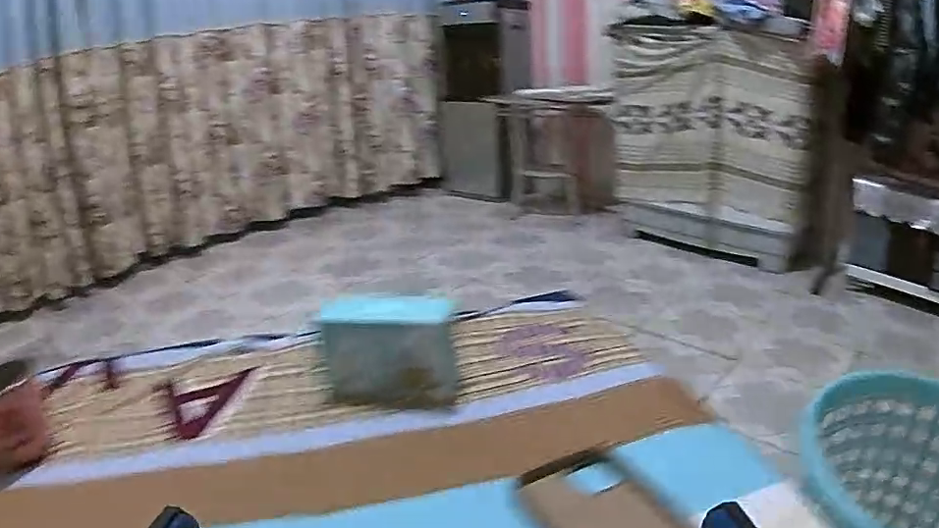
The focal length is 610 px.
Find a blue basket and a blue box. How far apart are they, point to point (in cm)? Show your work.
Blue basket: pixel (897, 451), depth ≈ 43.1 cm
Blue box: pixel (384, 349), depth ≈ 46.4 cm
Offset in the image plane ≈ 46.4 cm
Depth offset = 46.4 − 43.1 = 3.3 cm
Total distance = √(offset in the image plane² + depth offset²) = √(46.4² + 3.3²) = 46.5 cm
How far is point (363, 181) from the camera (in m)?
2.95
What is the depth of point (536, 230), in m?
2.49
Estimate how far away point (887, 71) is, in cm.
136.9
